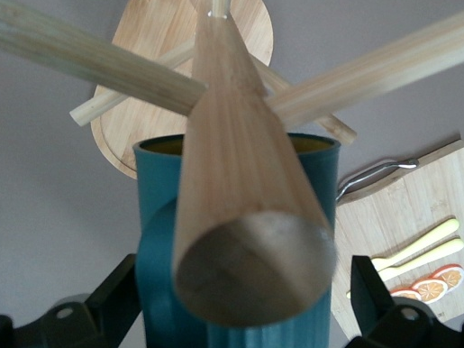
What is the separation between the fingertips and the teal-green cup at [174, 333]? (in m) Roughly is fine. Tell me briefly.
The distance separating the teal-green cup at [174, 333] from the fingertips is 0.07 m.
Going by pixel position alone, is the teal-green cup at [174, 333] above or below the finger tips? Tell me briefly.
The teal-green cup at [174, 333] appears below the finger tips in the camera image.
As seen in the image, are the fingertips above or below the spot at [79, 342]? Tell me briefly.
The fingertips appear above the spot at [79, 342] in the image.
